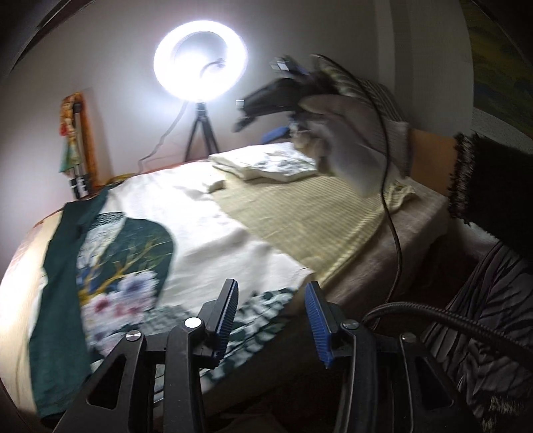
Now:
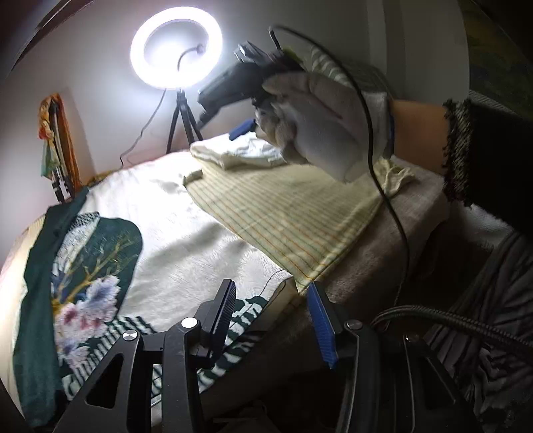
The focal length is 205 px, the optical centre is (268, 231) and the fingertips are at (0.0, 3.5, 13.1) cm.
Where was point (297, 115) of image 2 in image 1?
[330, 134]
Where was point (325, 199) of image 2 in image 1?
[337, 213]
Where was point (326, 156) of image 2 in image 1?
[352, 174]
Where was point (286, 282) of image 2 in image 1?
[309, 278]
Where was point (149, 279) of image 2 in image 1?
[186, 274]
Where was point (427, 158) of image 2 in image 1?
[436, 181]
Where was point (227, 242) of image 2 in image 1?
[255, 245]
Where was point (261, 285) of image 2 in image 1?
[288, 279]
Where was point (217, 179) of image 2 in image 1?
[239, 189]
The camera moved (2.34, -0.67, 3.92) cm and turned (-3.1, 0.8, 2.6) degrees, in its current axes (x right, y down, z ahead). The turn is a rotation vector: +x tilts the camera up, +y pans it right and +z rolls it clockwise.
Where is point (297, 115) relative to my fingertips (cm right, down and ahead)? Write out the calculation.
Match in image 1: (330, 134)
Lens distortion: too large to triangulate
Depth ~ 17.5 cm
Right of the camera ~ 2.8 cm
Down from the camera ~ -11.3 cm
From the fingertips = (right, down, depth) - fingertips = (2.8, -11.3, 17.5) - (0.0, 3.5, 13.1) = (2.8, -14.8, 4.4) cm
Between the fingers? no
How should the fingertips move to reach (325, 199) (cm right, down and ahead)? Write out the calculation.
Match in image 1: (337, 213)
Lens distortion: small
Without the rotation = (337, 213) rotated by (3.1, -0.8, -2.6) degrees = (333, 199)
Parallax in x = 333 - 325 = 8 px, too small to triangulate
Depth ~ 27.0 cm
Right of the camera ~ 7.8 cm
Down from the camera ~ -4.3 cm
From the fingertips = (right, down, depth) - fingertips = (7.8, -4.3, 27.0) - (0.0, 3.5, 13.1) = (7.8, -7.8, 13.9) cm
Between the fingers? no
